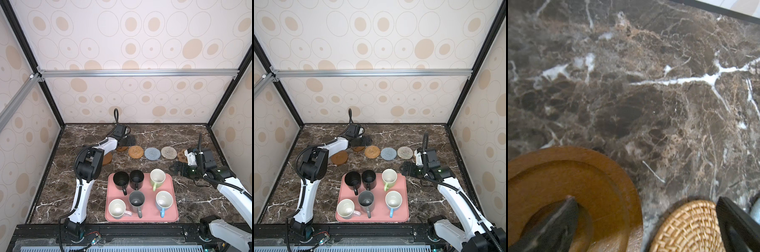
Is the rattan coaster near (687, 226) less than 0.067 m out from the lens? no
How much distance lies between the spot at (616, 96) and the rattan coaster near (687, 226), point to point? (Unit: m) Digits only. 0.123
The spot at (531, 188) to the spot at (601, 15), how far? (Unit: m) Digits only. 0.147
